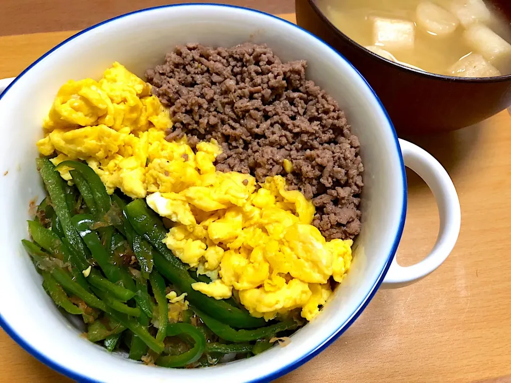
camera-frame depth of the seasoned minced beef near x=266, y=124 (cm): 26
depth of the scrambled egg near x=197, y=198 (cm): 25
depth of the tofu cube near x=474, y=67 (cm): 29
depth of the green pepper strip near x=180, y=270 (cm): 25
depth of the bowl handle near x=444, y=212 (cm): 24
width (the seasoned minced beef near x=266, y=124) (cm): 6
